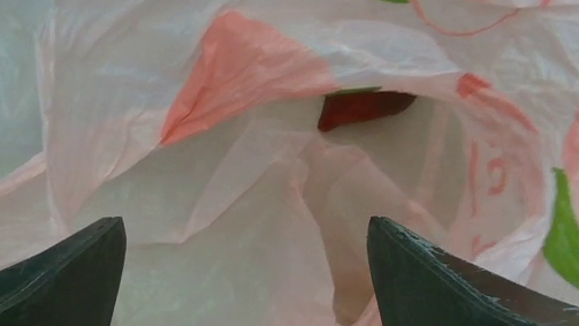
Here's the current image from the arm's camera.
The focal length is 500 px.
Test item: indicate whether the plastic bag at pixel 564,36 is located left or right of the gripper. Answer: Right
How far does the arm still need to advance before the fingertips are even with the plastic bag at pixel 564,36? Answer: 3.0 inches
